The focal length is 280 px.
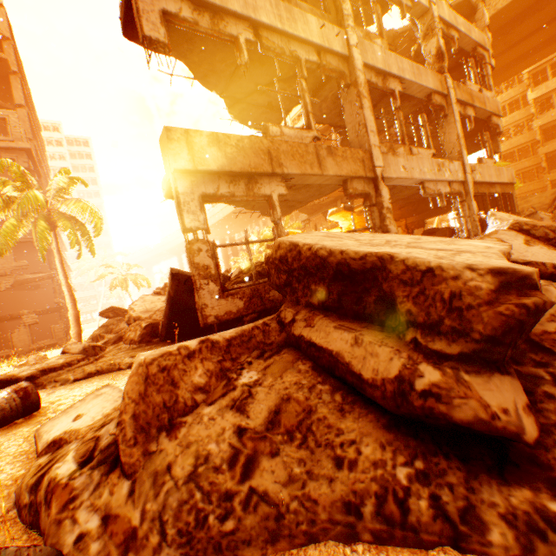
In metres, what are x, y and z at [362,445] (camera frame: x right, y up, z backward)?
(0.65, -1.29, -2.14)

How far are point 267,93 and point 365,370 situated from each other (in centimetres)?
824

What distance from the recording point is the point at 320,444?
2.31 metres

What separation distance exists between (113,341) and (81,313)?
5843 centimetres

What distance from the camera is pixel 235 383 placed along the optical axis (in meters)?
2.88

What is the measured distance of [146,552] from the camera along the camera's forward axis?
1.90m

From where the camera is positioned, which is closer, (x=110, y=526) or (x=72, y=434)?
(x=110, y=526)

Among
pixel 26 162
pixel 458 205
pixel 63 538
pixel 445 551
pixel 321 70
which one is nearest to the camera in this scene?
pixel 445 551

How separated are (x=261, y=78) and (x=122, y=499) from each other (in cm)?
871

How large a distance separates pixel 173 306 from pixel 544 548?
610 cm

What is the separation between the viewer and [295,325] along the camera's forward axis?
3355mm

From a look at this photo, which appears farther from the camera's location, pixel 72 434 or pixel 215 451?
pixel 72 434

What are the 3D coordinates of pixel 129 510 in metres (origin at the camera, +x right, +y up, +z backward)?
(-1.11, -1.73, -2.07)

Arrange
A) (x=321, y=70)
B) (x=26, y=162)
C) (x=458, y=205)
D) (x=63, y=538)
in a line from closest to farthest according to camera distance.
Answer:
(x=63, y=538) < (x=321, y=70) < (x=458, y=205) < (x=26, y=162)

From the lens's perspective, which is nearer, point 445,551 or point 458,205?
point 445,551

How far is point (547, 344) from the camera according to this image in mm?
2416

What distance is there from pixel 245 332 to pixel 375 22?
9.72 metres

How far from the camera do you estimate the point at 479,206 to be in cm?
1365

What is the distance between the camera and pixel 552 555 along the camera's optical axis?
1.44 m

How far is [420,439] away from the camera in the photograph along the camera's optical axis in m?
2.10

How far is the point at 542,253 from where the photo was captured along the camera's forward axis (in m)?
5.41

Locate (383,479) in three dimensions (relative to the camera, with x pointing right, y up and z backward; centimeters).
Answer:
(73, -139, -191)

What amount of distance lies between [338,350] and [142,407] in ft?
6.37
